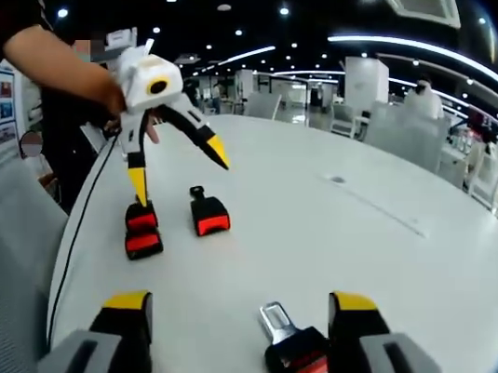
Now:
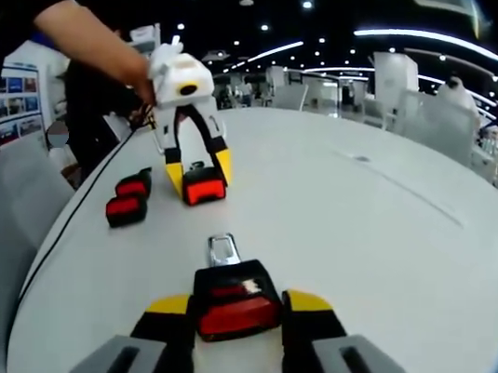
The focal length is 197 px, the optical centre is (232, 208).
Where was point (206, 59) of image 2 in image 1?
[177, 63]
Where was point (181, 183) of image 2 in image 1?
[191, 216]
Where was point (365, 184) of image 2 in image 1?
[341, 207]
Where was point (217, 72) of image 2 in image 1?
[187, 75]
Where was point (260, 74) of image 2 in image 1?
[229, 78]
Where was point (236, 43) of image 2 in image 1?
[209, 47]
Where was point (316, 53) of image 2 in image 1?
[288, 57]
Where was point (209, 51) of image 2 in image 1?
[181, 55]
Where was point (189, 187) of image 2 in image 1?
[200, 221]
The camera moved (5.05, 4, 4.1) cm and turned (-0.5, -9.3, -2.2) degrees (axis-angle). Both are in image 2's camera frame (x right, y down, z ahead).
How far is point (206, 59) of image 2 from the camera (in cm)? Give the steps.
In image 1: (177, 63)
Lens distortion: too large to triangulate
Depth by eye ≈ 484.0 cm
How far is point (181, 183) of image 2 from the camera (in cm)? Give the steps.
In image 1: (191, 216)
Lens distortion: small
With the camera's turn undone = (191, 216) rotated by (0.5, 9.3, 2.2) degrees = (223, 213)
Disparity in x = 223 − 181 = 42 px
Pixels from centre = 223 − 232 = -9 px
Depth = (focal length × move right − pixels from centre × move ahead) / disparity = (197 × 5.05 − (-9) × 4.1) / 42 = (994.85 − (-36.9)) / 42 = 1031.75 / 42 = 24.6 cm
